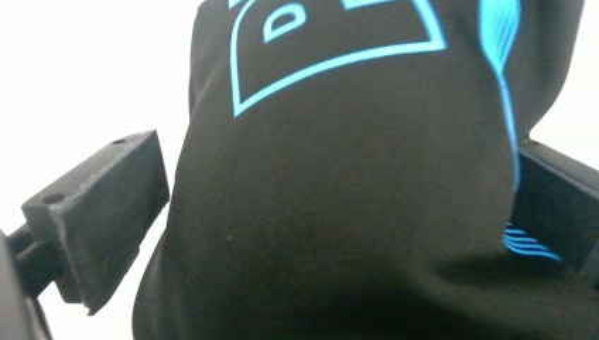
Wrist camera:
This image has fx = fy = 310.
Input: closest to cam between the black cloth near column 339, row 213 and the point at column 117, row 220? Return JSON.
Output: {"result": "black cloth near column 339, row 213"}
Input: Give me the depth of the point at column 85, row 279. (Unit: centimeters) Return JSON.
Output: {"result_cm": 6.7}
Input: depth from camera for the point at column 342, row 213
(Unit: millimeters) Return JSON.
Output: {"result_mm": 48}
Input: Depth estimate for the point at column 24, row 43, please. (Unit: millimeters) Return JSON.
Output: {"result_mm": 144}
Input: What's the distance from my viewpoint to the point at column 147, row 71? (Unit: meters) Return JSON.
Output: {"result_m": 0.144}
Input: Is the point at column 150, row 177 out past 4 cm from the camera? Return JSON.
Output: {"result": true}
